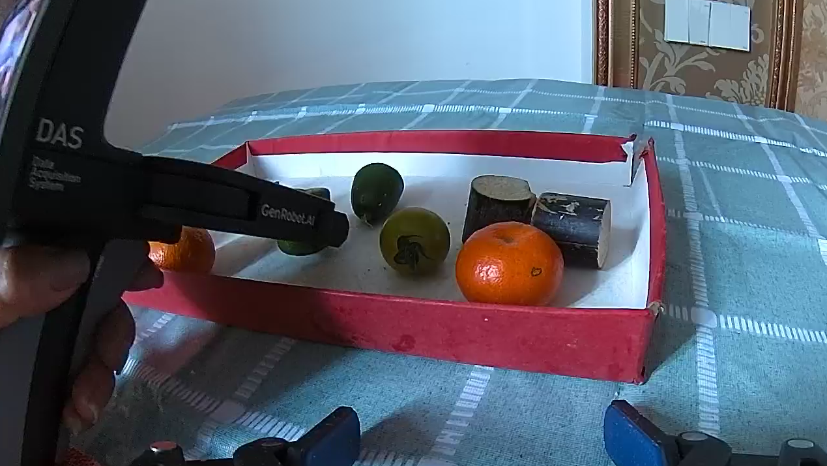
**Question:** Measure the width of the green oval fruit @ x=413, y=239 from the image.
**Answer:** approximately 3.4 centimeters

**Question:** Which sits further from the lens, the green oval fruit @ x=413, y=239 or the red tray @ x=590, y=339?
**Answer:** the green oval fruit

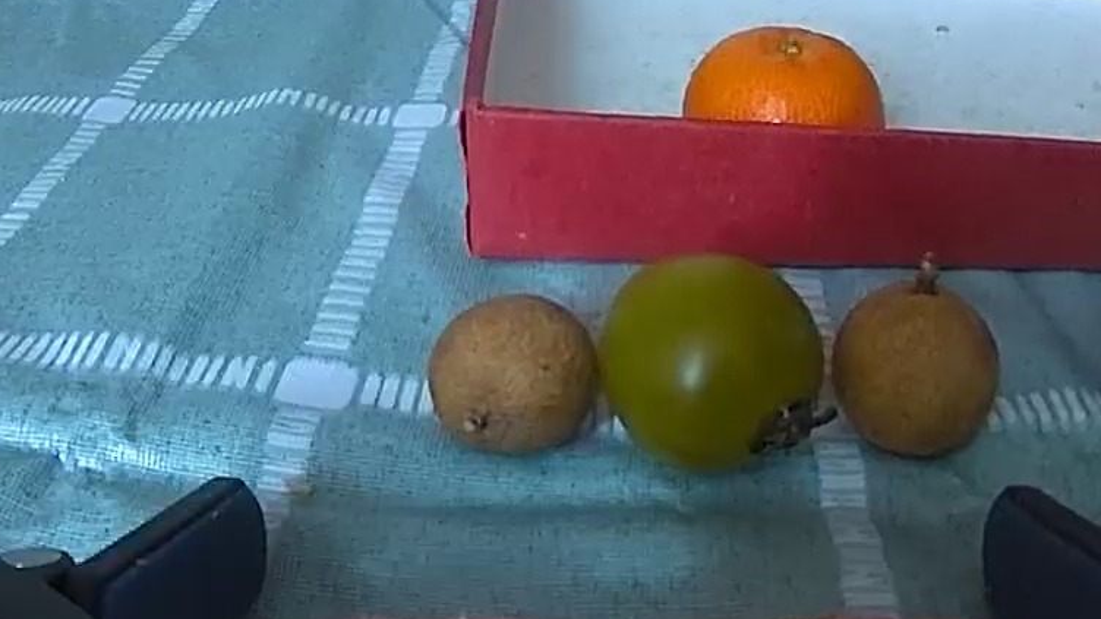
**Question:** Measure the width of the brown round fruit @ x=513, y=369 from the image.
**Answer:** approximately 2.7 centimeters

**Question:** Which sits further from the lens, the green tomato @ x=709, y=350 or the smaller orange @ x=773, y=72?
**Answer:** the smaller orange

